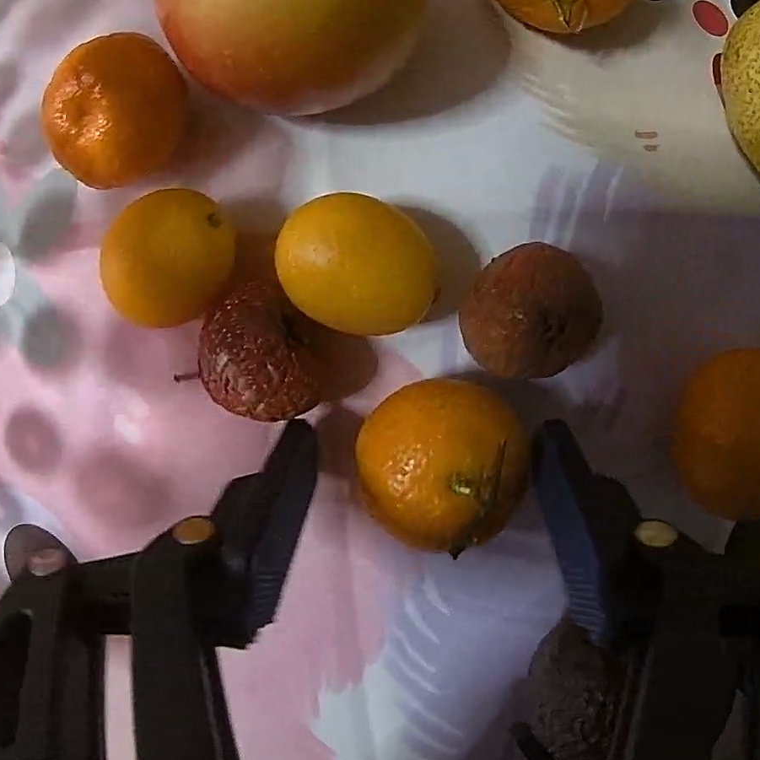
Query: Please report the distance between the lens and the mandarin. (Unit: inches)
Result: 3.7 inches
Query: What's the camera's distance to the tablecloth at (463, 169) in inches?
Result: 5.0 inches
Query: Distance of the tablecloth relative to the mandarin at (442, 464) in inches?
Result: 2.8 inches
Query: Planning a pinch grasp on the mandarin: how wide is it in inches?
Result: 1.4 inches
